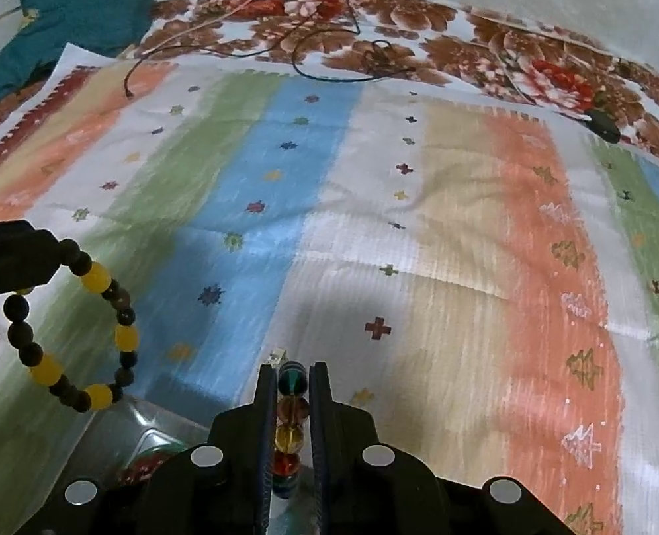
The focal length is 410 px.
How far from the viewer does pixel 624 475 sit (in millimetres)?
226

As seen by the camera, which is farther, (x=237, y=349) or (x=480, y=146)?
(x=480, y=146)

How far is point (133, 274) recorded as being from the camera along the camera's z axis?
331 millimetres

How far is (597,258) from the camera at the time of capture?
0.37 metres

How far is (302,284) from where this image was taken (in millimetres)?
334

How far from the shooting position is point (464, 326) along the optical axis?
12.24 inches

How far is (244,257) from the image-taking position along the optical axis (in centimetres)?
35.1

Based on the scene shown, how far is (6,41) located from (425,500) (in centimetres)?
125.9

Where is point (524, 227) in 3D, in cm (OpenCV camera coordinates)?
(20.5, -4.3, 39.2)

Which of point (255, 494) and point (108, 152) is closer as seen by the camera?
point (255, 494)

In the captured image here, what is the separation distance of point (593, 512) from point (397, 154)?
0.42 metres

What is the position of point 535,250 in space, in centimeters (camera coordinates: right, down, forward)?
(20.6, -1.8, 37.0)

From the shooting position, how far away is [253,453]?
7.7 centimetres

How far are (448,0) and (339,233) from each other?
2.330 feet

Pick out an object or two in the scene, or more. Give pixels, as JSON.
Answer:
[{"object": "black-and-yellow bracelet", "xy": [70, 336]}]

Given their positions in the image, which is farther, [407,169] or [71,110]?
[71,110]

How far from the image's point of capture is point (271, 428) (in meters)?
0.09

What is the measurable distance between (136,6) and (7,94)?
35.7 centimetres
